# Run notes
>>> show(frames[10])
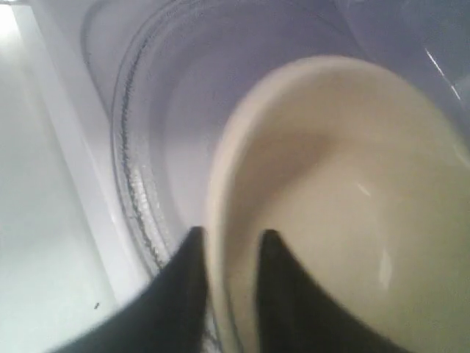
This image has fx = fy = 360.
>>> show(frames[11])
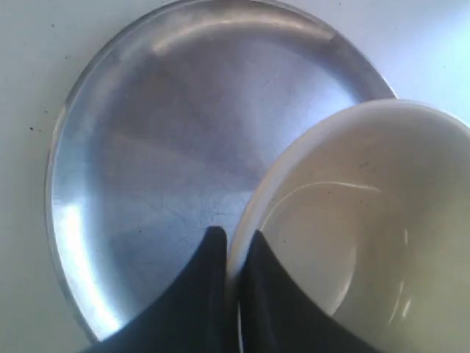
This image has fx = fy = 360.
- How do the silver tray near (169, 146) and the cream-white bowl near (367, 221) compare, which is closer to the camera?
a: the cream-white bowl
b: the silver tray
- a
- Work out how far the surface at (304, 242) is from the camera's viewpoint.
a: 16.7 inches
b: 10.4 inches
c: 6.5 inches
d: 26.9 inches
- c
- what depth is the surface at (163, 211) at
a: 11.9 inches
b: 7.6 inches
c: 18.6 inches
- b
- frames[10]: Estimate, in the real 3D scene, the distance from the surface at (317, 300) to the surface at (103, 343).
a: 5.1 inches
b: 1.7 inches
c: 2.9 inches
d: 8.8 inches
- b
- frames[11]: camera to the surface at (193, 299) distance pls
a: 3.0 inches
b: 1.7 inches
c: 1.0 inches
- a
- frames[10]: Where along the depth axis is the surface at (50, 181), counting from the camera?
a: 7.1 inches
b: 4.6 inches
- a
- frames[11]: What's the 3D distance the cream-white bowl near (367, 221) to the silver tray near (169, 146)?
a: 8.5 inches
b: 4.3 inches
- b
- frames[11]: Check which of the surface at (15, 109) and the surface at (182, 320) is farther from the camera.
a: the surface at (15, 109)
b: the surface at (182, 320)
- a
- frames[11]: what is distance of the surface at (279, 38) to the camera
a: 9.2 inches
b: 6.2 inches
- a
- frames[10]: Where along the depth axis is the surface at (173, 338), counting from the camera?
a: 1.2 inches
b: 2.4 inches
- b
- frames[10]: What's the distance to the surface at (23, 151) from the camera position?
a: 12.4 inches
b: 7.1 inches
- b
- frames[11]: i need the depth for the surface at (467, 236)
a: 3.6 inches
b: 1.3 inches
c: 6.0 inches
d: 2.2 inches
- c
